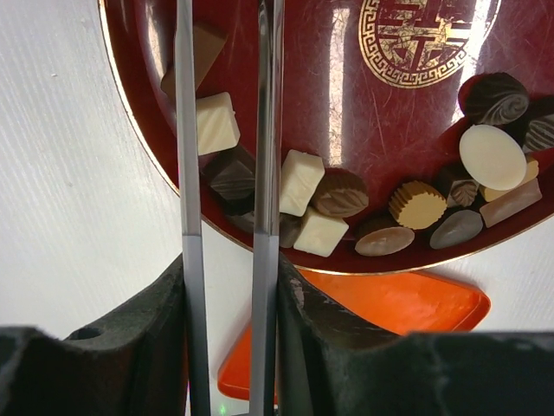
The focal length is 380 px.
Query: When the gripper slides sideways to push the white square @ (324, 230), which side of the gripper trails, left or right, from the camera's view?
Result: left
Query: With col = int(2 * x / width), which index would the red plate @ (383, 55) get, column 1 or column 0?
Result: column 1
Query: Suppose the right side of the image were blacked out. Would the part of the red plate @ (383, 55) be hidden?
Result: yes
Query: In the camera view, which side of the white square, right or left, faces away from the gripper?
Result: right
